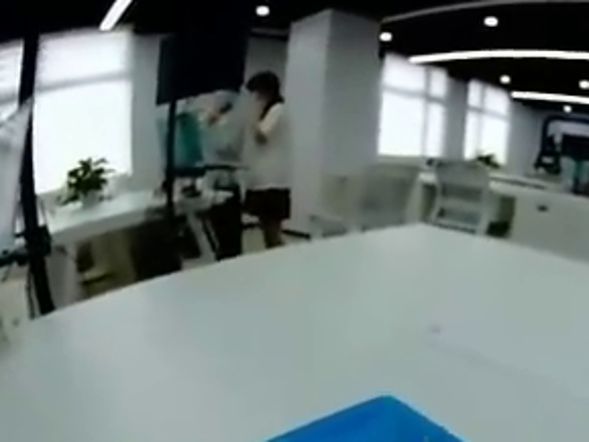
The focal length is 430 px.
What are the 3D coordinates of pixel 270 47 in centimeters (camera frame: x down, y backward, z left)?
(-205.7, -483.1, 40.2)

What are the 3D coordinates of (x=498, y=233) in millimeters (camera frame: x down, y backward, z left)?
(37, -2725, -1368)

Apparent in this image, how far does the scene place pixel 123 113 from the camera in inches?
163.53

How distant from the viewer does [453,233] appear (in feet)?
3.38

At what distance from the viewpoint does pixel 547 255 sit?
0.82 meters

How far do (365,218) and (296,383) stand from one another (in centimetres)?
217.7

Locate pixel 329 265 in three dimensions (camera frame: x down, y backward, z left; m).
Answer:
(0.078, -0.746, -0.060)

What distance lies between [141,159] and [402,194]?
289.3cm

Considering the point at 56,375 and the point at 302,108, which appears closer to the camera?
the point at 56,375

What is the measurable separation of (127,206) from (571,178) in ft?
15.44

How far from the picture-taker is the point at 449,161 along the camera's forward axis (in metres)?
2.89

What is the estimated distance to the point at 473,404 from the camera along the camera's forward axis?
11.97 inches

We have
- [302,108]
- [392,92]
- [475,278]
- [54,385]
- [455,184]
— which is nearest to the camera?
[54,385]

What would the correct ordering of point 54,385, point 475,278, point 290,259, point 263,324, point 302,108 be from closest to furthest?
1. point 54,385
2. point 263,324
3. point 475,278
4. point 290,259
5. point 302,108

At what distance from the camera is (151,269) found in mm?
2615

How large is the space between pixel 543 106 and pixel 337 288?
591.4 cm

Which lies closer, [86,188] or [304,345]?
[304,345]

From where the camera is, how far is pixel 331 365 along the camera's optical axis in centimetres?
38.9

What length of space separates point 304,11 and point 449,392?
179.08 inches

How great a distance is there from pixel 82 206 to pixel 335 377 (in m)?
2.88

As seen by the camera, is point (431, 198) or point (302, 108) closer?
point (431, 198)

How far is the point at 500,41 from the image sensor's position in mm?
4523

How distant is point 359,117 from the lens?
4.38 meters
